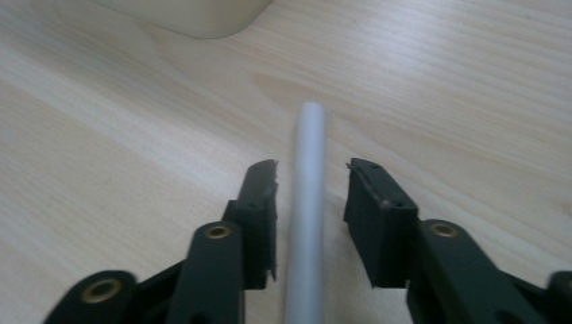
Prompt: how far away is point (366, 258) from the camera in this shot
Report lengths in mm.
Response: 82

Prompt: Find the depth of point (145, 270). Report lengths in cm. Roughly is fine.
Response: 11

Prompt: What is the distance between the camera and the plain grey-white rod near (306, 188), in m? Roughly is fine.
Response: 0.12

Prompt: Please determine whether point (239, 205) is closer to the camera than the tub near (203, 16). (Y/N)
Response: Y

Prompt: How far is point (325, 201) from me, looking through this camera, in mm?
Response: 122

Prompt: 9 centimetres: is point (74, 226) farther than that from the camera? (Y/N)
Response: Y

